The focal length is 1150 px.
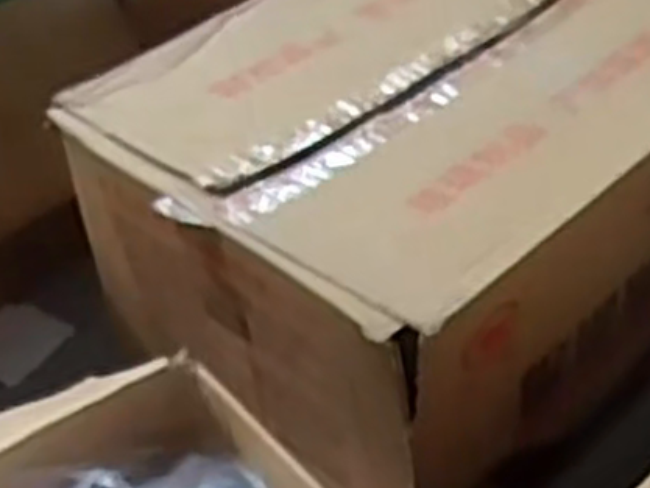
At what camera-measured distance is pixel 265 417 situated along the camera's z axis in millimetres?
1054

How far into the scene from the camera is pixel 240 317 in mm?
988

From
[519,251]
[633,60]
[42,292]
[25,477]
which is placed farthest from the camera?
[42,292]

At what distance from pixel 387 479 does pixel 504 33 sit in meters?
0.462

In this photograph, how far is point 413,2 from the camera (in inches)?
48.11

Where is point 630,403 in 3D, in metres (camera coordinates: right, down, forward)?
(0.316, 0.164, 1.170)

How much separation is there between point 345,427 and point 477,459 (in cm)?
11.8

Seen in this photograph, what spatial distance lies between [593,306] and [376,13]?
39.3 cm

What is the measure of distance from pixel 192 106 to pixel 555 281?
1.203ft

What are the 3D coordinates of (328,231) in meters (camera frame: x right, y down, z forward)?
(0.003, -0.009, 0.895)

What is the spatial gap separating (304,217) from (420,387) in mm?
170

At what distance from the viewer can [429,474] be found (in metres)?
0.924

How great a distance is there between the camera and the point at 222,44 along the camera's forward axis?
1.159 meters

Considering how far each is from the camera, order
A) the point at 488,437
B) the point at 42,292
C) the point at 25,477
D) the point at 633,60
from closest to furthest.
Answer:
the point at 25,477 → the point at 488,437 → the point at 633,60 → the point at 42,292

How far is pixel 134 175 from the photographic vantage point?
98.8 centimetres

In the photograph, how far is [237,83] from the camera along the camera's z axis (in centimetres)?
109.3

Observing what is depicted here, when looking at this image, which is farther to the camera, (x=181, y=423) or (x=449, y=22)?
(x=449, y=22)

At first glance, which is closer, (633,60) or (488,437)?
(488,437)

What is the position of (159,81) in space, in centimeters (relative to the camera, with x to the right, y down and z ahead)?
(-15.2, -14.8, 109.1)

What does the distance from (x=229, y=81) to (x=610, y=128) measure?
353 millimetres

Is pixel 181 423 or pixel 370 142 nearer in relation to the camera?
pixel 181 423

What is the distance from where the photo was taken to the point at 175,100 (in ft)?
3.487

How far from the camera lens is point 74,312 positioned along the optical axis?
138.9 cm
